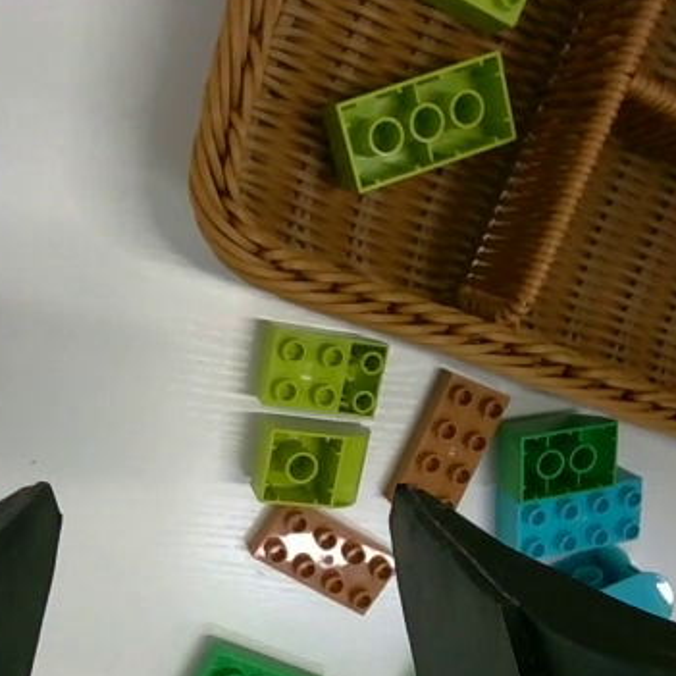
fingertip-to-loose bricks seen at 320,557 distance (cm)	19
